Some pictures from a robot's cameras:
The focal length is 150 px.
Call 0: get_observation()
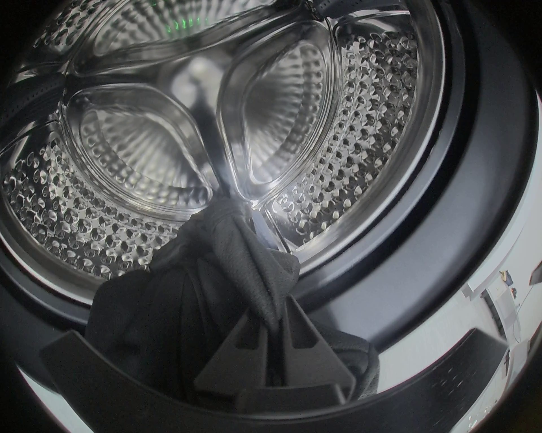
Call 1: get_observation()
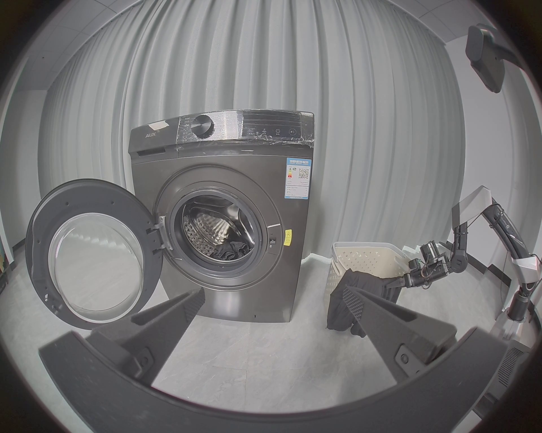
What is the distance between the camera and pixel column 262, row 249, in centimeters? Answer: ~47.9cm
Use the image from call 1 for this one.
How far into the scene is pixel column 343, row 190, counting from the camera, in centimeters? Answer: ~95.7cm
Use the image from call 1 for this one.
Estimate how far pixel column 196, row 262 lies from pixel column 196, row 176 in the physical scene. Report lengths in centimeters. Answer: ~32.1cm
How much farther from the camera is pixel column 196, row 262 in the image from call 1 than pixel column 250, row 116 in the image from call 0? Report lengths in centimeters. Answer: 29.4cm
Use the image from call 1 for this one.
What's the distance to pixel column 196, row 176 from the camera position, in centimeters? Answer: ~40.4cm
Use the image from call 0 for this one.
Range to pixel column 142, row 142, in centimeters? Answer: ~18.6cm
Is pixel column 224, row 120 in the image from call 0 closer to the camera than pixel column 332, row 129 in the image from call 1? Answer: yes
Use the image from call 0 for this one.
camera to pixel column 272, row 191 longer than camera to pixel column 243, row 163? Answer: yes
